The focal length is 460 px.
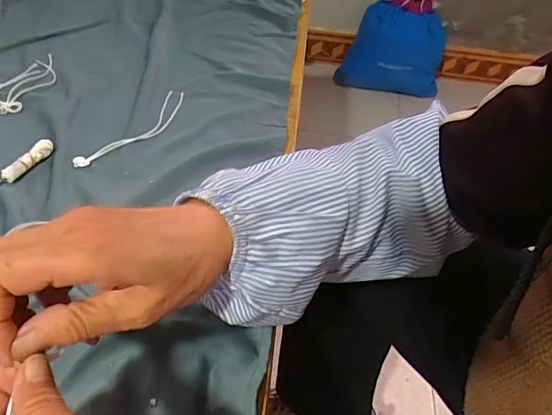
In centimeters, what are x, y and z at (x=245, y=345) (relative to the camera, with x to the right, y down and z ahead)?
(-2.5, 11.0, 37.1)

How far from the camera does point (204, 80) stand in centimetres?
65.7

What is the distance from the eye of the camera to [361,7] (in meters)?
1.880

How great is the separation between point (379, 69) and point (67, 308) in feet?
5.270

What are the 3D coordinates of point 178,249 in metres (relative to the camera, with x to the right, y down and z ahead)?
(-0.052, 0.022, 0.244)

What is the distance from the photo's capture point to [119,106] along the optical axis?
0.598 m

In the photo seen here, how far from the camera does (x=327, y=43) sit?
1.829 metres

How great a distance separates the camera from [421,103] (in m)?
1.783

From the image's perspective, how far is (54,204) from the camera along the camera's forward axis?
467 millimetres

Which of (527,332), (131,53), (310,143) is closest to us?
(527,332)

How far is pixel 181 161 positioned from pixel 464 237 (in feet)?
0.993

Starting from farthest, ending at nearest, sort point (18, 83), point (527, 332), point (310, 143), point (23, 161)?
1. point (310, 143)
2. point (18, 83)
3. point (23, 161)
4. point (527, 332)

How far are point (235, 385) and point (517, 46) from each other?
1802mm

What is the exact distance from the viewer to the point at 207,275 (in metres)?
0.256

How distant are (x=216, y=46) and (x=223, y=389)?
0.582 meters

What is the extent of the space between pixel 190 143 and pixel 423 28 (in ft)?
4.486

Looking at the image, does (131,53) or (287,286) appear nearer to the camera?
(287,286)

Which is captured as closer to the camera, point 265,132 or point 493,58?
point 265,132

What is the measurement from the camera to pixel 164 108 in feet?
1.994

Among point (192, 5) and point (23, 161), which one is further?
point (192, 5)

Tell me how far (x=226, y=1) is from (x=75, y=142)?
514mm

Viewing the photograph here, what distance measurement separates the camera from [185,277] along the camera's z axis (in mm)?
245

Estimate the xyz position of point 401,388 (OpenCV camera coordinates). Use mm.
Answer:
(227, 326, 857)
